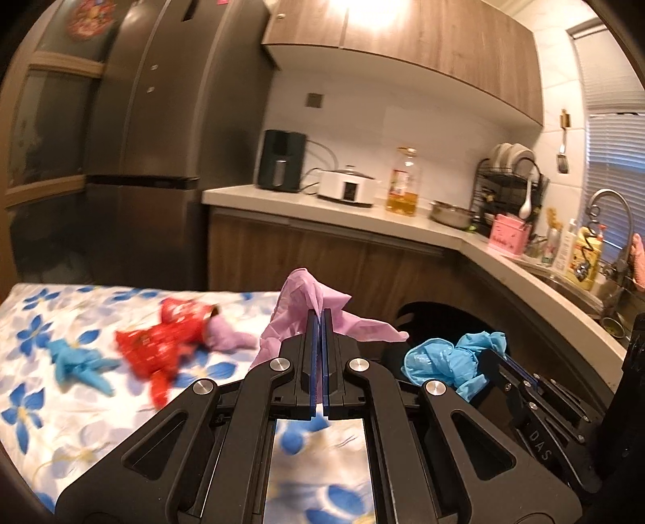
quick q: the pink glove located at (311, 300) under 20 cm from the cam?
yes
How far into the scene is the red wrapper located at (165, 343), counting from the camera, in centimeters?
23.4 cm
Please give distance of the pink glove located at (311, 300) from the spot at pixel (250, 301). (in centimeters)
40.9 cm
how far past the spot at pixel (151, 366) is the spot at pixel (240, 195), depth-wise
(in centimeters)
60.8 cm
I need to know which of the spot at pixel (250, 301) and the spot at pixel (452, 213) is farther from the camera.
the spot at pixel (452, 213)
